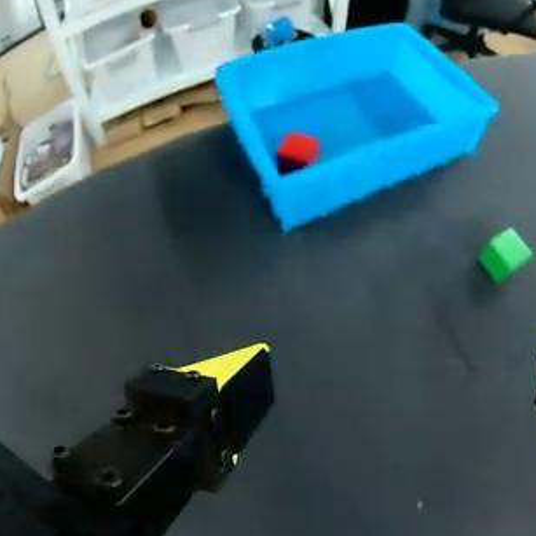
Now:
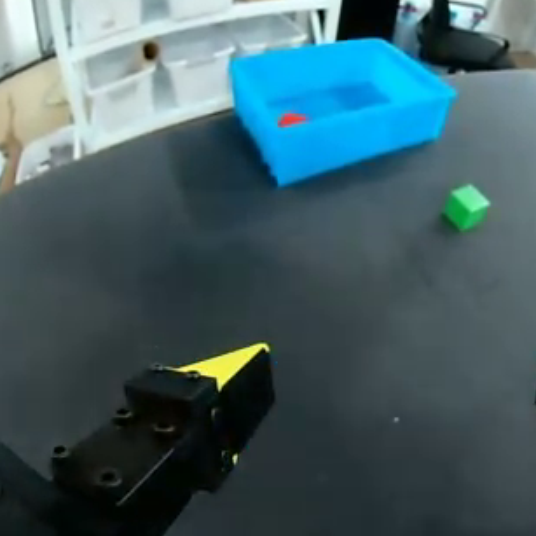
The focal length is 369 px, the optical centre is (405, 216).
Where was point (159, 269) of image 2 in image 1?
[160, 344]
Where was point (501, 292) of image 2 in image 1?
[535, 356]
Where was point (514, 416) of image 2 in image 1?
[534, 489]
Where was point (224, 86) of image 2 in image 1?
[231, 49]
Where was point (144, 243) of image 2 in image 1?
[139, 310]
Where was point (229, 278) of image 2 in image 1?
hidden
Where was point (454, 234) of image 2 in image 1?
[490, 289]
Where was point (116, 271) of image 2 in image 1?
[114, 344]
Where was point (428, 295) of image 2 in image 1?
[458, 368]
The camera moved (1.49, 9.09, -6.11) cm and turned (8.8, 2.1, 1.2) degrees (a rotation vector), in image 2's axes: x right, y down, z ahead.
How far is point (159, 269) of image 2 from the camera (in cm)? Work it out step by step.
Same point in image 1: (160, 344)
Lens distortion: too large to triangulate
Estimated depth ≈ 26.3 cm
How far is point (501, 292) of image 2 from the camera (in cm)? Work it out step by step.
Same point in image 1: (535, 356)
Lens distortion: too large to triangulate
Estimated depth ≈ 33.0 cm
